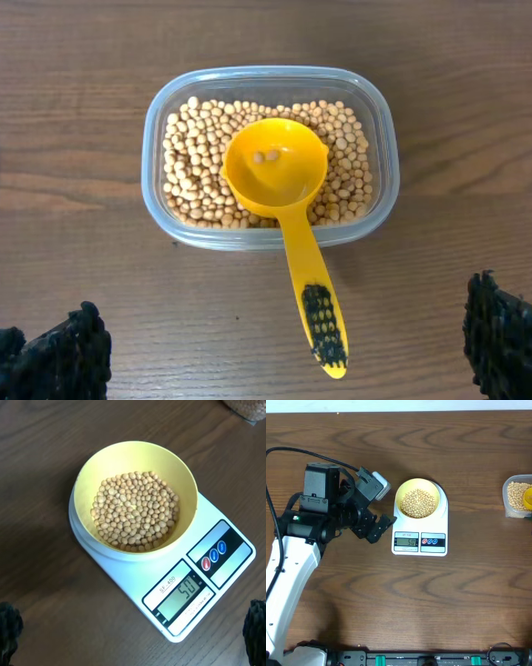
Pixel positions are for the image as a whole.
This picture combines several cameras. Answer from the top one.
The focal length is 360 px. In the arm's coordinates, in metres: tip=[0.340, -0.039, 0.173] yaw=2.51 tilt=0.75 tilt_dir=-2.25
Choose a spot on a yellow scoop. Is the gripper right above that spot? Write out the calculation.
Yellow scoop: at (276, 167)
Spot straight below the gripper: (263, 321)
Error right in the image ≈ 0.007 m
Error up in the image ≈ 0.103 m
Image right, in the arm's axes = (cos(yaw), sin(yaw)) = (cos(2.51), sin(2.51)) = (-0.807, 0.590)
Image up, in the arm's axes = (-sin(yaw), cos(yaw)) = (-0.590, -0.807)
Move = error right × image right + error up × image up = 0.007 × (-0.807, 0.590) + 0.103 × (-0.590, -0.807) = (-0.066, -0.079) m
New position = tip + move = (0.340, -0.039) + (-0.066, -0.079) = (0.274, -0.118) m
Distance to move = √((-0.066)² + (-0.079)²) = 0.103 m
Lined up (within 0.02 m)? 0.103 ≥ 0.02, so no
